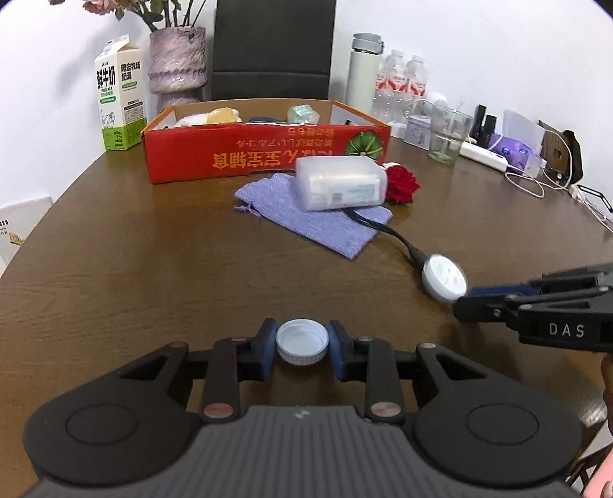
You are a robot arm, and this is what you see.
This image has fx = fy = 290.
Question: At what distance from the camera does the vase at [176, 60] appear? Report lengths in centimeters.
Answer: Close to 43.4 centimeters.

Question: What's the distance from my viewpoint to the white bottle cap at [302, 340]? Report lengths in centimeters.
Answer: The depth is 14.4 centimeters.

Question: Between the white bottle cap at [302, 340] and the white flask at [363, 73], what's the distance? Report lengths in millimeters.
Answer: That's roughly 583 millimeters.

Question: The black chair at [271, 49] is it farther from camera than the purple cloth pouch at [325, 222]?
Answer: yes

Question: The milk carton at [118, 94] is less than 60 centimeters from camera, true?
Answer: yes

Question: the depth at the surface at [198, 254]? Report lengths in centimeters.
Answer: It's roughly 22.7 centimeters from the lens.

